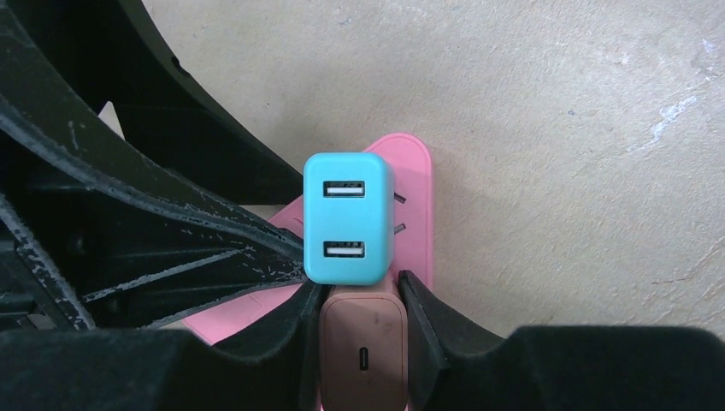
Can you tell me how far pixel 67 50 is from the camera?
0.367 ft

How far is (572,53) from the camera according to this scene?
0.519 feet

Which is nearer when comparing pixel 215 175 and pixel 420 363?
pixel 420 363

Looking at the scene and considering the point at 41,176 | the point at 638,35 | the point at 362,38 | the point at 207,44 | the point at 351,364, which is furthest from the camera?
the point at 207,44

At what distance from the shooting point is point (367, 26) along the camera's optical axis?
18.6 cm

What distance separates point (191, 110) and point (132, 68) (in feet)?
0.076

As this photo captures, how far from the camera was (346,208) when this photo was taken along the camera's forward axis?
0.110 metres

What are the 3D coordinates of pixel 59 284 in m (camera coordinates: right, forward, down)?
(-0.086, 0.101, 0.020)

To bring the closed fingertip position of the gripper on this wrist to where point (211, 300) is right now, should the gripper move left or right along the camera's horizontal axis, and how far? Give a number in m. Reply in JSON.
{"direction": "left", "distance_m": 0.056}

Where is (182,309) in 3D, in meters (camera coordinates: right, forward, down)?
(-0.067, 0.133, 0.036)

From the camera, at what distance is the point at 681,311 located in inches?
5.92

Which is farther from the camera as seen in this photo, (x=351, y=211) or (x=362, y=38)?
(x=362, y=38)

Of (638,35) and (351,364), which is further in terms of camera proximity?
(638,35)

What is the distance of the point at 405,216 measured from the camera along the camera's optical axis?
15.0 centimetres

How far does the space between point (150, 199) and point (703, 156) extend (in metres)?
0.197

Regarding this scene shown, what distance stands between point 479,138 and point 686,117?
0.080m

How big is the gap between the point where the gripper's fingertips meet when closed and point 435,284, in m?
0.049

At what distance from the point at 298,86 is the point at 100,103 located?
9.5 centimetres

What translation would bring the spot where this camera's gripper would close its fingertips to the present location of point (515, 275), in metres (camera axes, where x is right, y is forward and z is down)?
(0.069, 0.022, 0.003)

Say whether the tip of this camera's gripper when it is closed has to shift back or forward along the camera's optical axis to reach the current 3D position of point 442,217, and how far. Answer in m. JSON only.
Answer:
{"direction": "forward", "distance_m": 0.031}

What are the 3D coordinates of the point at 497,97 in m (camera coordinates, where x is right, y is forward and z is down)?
(0.058, 0.169, -0.052)

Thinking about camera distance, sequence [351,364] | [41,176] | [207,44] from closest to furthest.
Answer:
[41,176] → [351,364] → [207,44]

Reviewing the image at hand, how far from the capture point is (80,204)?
0.101 meters

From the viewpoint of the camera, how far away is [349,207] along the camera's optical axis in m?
0.109

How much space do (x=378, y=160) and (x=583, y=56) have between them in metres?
0.113

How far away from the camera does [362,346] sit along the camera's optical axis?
113mm

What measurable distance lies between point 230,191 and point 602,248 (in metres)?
0.166
